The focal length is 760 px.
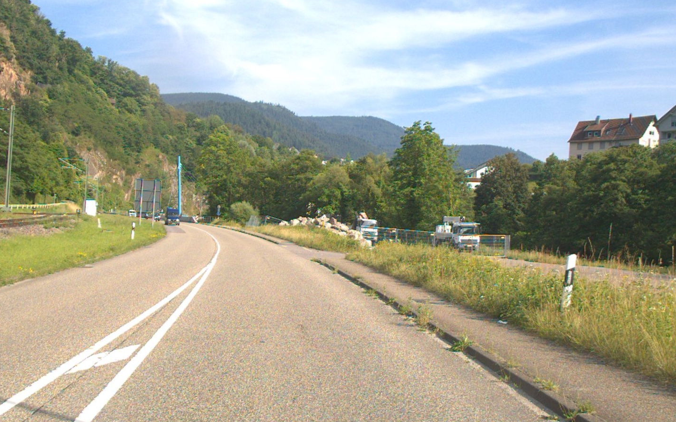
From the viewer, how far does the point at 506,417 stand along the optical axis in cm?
644

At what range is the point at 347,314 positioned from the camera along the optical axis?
13.7m

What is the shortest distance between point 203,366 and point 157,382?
90 centimetres

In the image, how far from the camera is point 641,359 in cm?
818

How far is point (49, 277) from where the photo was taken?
20.3 m

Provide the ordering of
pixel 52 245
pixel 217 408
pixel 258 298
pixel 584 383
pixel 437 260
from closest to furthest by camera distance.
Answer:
1. pixel 217 408
2. pixel 584 383
3. pixel 258 298
4. pixel 437 260
5. pixel 52 245

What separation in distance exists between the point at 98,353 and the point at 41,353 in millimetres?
678

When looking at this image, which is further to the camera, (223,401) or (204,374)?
(204,374)

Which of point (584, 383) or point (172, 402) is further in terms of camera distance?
point (584, 383)

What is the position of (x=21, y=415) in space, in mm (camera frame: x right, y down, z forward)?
(-2552, 1571, 6026)

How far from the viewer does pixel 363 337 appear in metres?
10.9

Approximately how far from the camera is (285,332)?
430 inches

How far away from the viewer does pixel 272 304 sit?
14981 mm

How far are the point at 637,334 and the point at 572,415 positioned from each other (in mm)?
2738

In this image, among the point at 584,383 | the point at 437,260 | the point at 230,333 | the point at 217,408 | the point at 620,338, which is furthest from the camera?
the point at 437,260

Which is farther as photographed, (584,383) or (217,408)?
(584,383)

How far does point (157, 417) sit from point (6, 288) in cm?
1244

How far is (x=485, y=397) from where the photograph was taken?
7191 millimetres

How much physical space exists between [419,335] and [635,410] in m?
4.87

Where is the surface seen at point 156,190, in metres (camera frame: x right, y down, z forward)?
(-17.94, -1.95, 74.66)

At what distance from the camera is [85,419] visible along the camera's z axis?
590 centimetres

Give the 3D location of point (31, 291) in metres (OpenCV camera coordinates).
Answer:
(-6.66, 1.66, 16.29)

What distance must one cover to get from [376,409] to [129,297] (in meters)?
10.2
